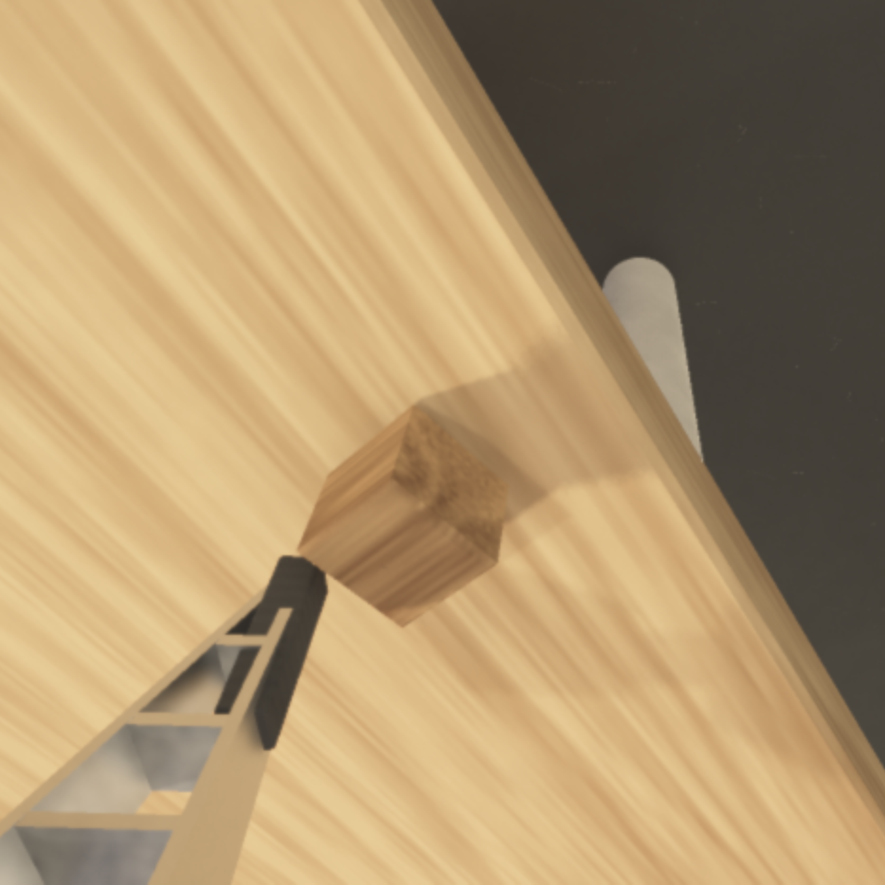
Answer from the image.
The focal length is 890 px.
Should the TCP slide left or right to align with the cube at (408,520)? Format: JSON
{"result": "left"}
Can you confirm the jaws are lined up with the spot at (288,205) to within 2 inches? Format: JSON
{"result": false}
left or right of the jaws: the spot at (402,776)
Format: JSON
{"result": "left"}
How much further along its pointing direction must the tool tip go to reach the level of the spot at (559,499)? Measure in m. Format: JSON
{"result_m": 0.014}
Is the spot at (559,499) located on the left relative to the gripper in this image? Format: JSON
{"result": true}
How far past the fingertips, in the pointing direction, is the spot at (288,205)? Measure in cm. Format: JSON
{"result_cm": 1.3}
